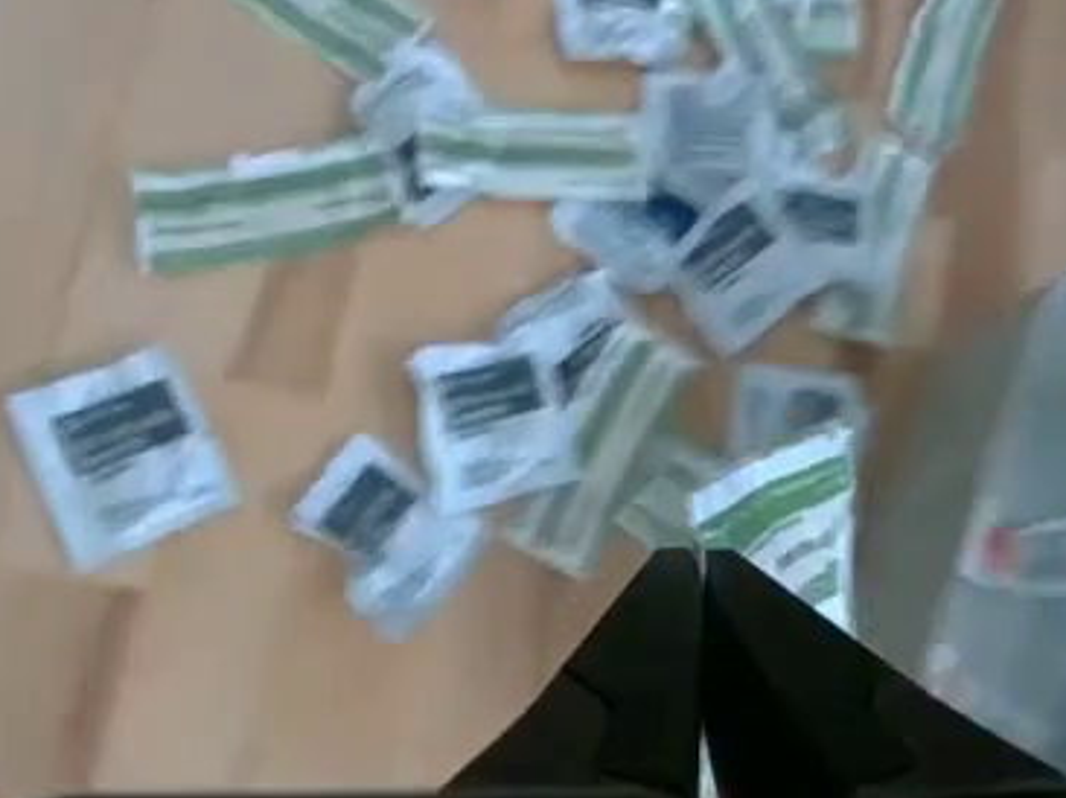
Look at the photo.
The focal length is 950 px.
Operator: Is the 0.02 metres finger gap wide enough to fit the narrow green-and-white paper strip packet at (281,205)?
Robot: no
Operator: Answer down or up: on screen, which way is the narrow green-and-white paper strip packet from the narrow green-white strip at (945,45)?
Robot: down
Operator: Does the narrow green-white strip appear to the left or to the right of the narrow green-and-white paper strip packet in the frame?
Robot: right
